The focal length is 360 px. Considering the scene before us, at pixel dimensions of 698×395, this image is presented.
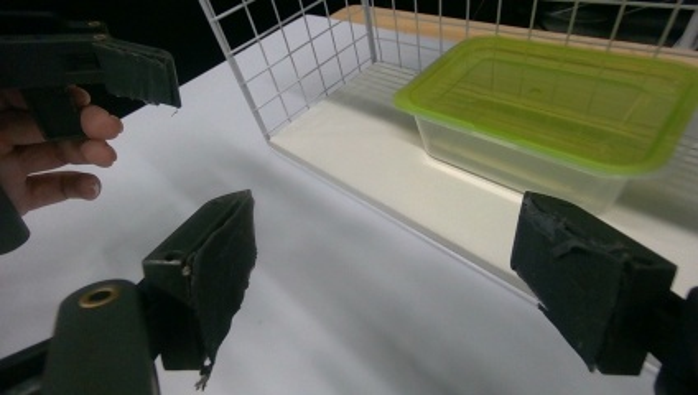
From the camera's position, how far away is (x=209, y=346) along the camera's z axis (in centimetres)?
7.0

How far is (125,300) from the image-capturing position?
2.39 inches

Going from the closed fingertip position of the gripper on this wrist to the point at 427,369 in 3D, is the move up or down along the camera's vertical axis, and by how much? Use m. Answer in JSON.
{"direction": "down", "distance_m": 0.081}

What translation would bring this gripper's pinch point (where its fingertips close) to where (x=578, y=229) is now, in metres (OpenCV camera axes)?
(0.040, -0.002, -0.038)

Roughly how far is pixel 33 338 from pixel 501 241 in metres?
0.318

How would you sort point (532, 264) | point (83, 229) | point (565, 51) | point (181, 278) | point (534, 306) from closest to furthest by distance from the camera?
point (181, 278) < point (532, 264) < point (534, 306) < point (565, 51) < point (83, 229)

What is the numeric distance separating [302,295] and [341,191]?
90 millimetres

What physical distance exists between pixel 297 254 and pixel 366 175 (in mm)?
78

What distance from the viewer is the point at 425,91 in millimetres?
251

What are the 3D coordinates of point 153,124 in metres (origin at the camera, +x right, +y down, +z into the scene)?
(-0.229, -0.088, 0.420)

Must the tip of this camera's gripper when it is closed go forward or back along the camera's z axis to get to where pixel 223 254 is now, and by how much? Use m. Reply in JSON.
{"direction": "back", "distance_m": 0.037}

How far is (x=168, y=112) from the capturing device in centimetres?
43.3

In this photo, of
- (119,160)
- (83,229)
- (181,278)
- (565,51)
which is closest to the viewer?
(181,278)

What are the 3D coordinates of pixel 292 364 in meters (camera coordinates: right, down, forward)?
(-0.031, 0.094, 0.200)

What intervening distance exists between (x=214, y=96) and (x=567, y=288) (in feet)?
1.449

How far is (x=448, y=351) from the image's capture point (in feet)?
0.620

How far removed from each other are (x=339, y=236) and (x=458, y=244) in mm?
82

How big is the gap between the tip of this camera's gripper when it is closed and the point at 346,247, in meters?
0.138

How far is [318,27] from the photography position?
1.713 ft

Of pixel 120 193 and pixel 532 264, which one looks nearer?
pixel 532 264

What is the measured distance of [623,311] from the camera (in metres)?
0.065

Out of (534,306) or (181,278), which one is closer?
(181,278)

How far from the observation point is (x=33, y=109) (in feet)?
0.564

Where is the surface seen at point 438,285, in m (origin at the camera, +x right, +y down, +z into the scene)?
(0.055, 0.053, 0.215)

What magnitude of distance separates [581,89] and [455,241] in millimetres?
143

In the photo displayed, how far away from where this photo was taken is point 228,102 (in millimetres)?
421
